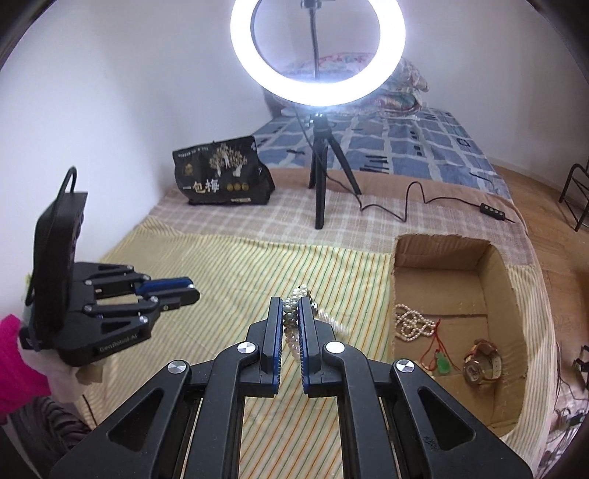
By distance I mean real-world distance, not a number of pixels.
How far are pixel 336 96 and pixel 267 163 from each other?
40.0 centimetres

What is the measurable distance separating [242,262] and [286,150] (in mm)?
472

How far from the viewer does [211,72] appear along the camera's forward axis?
0.627 metres

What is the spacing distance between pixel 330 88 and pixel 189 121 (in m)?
0.560

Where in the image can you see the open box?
[493, 269]

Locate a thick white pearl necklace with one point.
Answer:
(291, 317)

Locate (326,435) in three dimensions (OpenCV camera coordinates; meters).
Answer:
(0.040, 0.206, 0.179)

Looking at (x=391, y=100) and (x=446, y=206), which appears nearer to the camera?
(x=446, y=206)

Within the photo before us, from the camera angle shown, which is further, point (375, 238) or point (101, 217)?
point (101, 217)

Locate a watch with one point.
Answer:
(479, 365)

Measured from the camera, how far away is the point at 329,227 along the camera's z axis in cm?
40.2

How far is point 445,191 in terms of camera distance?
0.418 m

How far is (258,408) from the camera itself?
0.213 metres

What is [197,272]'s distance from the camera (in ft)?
1.238

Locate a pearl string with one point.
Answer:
[411,321]

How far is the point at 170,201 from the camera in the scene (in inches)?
22.75

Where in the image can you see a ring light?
[318,52]

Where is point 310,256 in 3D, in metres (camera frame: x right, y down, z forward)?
(0.032, 0.018, 0.359)

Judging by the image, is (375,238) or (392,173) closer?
(375,238)

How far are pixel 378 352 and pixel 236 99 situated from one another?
0.995m

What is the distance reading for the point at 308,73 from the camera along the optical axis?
270 mm

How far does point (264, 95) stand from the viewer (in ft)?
3.184
